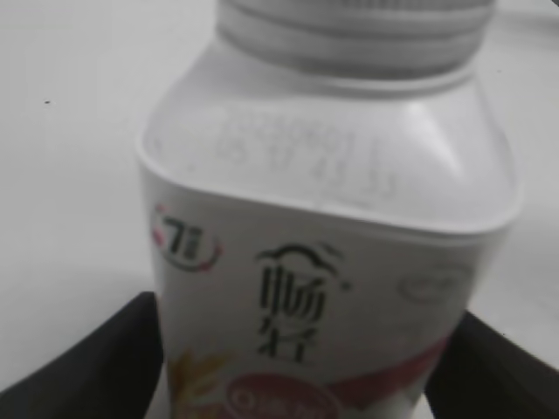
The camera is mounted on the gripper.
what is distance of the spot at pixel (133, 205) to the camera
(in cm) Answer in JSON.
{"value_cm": 17.1}
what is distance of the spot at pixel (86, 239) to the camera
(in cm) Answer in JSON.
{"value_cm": 15.6}
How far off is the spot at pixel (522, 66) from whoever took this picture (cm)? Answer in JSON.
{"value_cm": 33.6}
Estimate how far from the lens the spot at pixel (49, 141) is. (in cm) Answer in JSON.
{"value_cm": 20.2}
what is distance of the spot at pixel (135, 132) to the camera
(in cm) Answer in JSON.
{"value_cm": 21.3}
